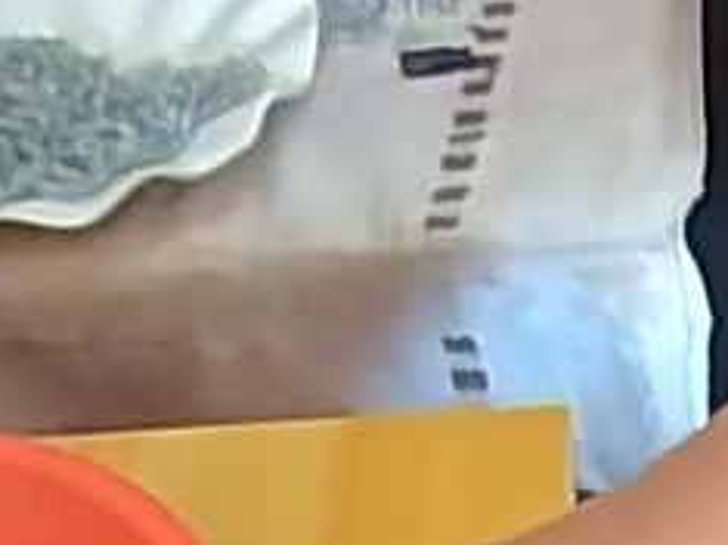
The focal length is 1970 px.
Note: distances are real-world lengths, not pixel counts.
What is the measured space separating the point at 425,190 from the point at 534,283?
0.158 feet

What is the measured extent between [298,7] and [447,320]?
14.0 cm

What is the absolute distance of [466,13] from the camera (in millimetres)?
700

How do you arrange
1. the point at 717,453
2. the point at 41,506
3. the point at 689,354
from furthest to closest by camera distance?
1. the point at 689,354
2. the point at 41,506
3. the point at 717,453

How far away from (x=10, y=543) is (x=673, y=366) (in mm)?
220

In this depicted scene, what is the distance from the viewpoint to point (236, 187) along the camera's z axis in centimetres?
61.3

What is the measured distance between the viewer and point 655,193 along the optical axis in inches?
23.73

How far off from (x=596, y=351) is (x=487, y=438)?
0.436ft

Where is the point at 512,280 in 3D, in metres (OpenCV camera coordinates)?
(0.045, 0.002, 0.597)

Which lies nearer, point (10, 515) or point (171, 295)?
point (10, 515)

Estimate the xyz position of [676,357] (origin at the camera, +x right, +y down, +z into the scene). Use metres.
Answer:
(0.092, 0.025, 0.581)

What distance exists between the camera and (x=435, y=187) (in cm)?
61.8

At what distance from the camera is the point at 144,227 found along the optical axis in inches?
24.28

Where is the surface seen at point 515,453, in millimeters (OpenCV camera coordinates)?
(37, 44, 482)

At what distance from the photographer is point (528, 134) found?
63.0 centimetres

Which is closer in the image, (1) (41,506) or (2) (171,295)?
(1) (41,506)

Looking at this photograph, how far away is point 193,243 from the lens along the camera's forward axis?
615mm

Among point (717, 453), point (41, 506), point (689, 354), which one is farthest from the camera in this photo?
point (689, 354)

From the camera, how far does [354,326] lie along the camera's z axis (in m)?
0.618

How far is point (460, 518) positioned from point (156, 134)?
0.702 feet

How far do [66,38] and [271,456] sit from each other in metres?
0.285

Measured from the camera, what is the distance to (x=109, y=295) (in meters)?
0.628

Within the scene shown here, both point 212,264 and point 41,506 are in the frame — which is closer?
point 41,506
